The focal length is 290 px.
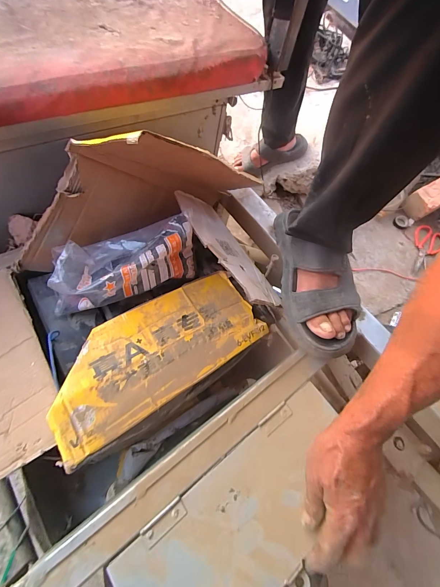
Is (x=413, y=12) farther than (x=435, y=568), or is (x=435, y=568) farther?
(x=435, y=568)

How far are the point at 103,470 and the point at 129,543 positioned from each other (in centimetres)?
21.7

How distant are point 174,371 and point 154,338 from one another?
54 millimetres

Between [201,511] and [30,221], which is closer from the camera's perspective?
[201,511]

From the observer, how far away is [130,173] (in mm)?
444

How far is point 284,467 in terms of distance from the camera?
1.256 feet

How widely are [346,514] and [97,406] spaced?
29.0 cm

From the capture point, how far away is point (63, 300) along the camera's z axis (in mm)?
433

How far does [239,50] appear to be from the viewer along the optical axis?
18.32 inches

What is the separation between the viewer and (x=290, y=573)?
13.35 inches

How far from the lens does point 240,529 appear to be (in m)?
0.352

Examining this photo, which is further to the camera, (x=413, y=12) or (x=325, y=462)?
(x=325, y=462)

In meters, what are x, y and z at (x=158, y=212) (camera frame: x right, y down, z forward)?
(-0.115, -0.155, 0.533)

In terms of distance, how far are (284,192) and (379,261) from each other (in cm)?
44.0

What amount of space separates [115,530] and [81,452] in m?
0.086

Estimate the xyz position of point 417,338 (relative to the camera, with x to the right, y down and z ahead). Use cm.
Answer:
(17.8, 3.9, 26.1)

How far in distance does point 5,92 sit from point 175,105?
256 mm

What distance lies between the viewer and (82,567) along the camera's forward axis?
321 millimetres

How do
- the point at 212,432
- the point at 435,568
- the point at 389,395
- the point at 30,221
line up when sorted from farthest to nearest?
the point at 435,568 > the point at 30,221 > the point at 212,432 > the point at 389,395

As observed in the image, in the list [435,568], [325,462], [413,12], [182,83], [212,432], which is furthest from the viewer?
[435,568]

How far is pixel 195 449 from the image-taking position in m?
0.380

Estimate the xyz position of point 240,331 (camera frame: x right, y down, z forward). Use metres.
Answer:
(0.034, 0.056, 0.462)

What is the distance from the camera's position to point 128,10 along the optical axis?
48.0 centimetres
